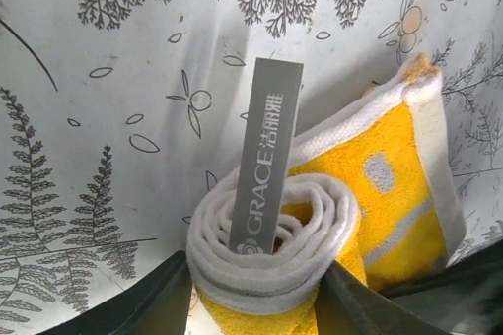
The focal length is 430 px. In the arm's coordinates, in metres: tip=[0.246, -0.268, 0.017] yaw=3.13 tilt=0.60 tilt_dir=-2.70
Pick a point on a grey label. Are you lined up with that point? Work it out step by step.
Grey label: at (264, 157)
Where the gripper would land if lowered straight down: (250, 260)
Offset right in the picture ≈ 0.001 m
Offset up in the picture ≈ 0.044 m
Picture right, in the arm's axes = (cos(yaw), sin(yaw)) = (cos(3.13), sin(3.13)) = (-1.000, 0.012)
Picture up, in the arm's axes = (-sin(yaw), cos(yaw)) = (-0.012, -1.000)
Move = offset right × picture right + offset up × picture up = 0.001 × (-1.000, 0.012) + 0.044 × (-0.012, -1.000) = (-0.002, -0.044) m
Target = tip + move = (0.246, -0.268) + (-0.002, -0.044) = (0.244, -0.312) m
Length of the move = √((-0.002)² + (-0.044)²) = 0.044 m
Lined up (within 0.02 m)? 0.044 ≥ 0.02, so no
